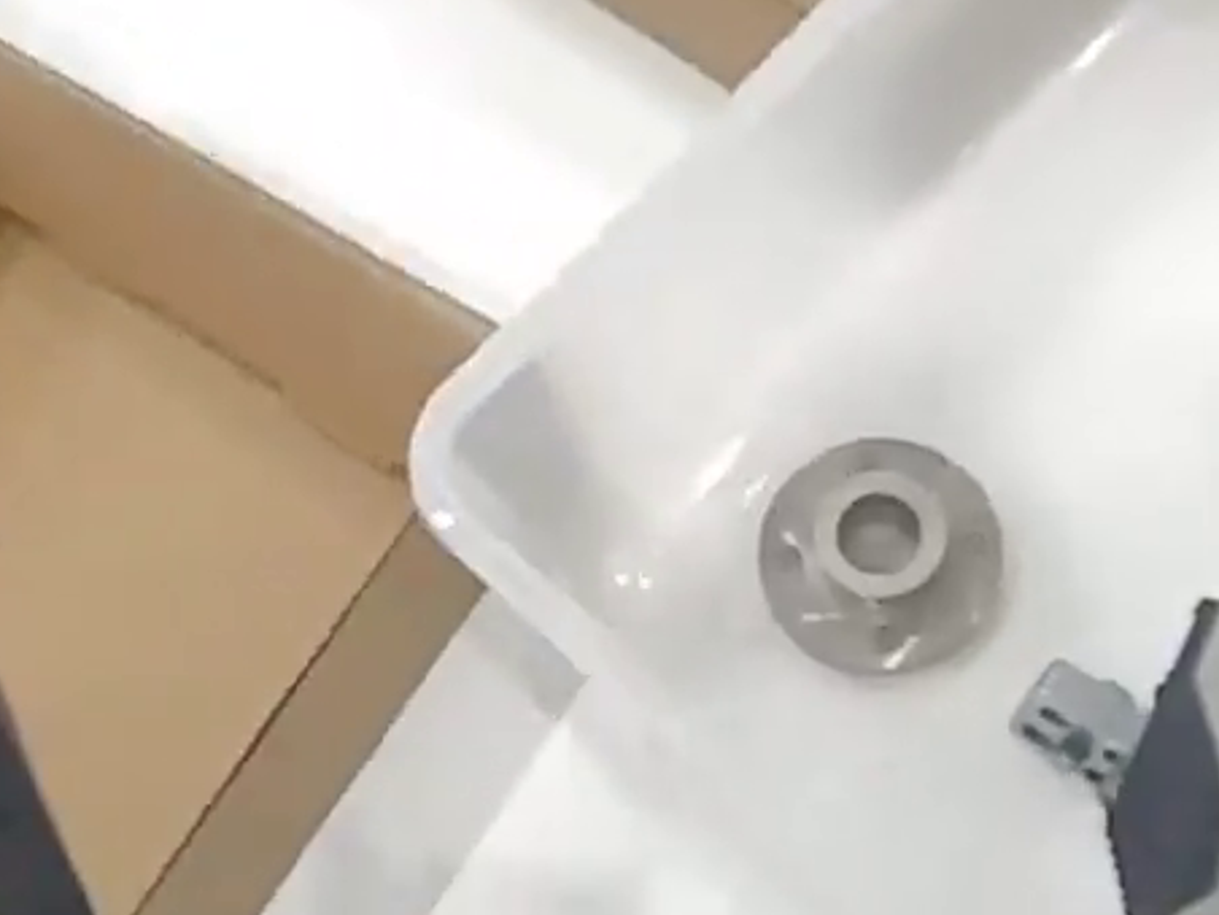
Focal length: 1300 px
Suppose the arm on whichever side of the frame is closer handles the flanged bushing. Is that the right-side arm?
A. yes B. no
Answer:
A. yes
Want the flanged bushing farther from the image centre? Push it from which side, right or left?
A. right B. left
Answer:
B. left
